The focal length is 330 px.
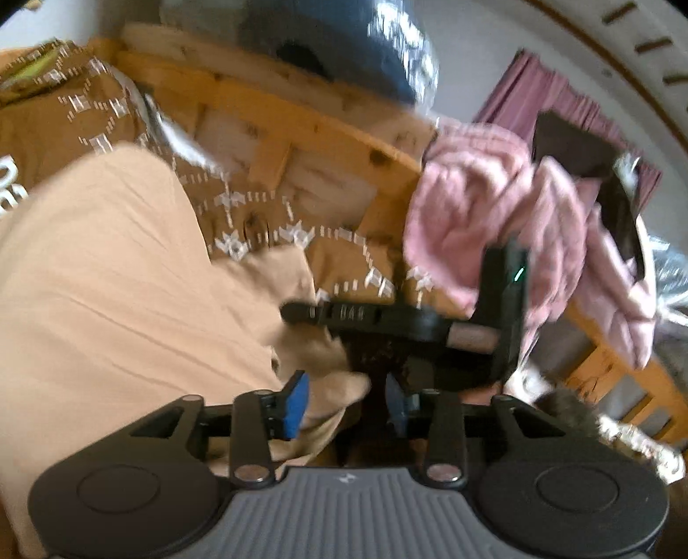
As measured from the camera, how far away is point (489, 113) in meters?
2.48

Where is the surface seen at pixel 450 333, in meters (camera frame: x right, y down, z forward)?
(0.062, 0.031, 0.181)

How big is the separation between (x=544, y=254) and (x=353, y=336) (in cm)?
24.5

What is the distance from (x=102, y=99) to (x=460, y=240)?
0.57 m

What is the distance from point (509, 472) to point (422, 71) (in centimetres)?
45.7

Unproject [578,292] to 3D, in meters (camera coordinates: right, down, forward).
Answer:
(0.323, 0.013, 0.365)

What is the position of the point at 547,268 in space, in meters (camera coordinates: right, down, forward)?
(0.223, -0.015, 0.308)

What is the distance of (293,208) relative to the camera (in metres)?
0.37

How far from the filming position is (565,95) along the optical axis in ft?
7.11

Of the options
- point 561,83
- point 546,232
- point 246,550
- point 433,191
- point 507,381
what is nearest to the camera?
point 246,550

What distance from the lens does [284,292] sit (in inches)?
10.74

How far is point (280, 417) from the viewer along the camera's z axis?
3.57 inches

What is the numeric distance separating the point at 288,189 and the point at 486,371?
417 millimetres

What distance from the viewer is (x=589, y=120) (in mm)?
2166

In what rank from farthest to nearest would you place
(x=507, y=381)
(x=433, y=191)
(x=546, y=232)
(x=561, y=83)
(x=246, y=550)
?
(x=561, y=83) > (x=433, y=191) > (x=546, y=232) > (x=507, y=381) > (x=246, y=550)

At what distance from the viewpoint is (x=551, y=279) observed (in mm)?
306

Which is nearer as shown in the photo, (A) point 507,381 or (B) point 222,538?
(B) point 222,538

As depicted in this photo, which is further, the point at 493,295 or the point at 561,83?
the point at 561,83

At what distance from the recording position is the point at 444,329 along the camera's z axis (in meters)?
0.18

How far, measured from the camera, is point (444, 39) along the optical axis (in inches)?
90.41

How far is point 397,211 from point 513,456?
408 millimetres

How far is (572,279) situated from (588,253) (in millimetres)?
55

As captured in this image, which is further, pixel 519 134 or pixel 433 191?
pixel 519 134
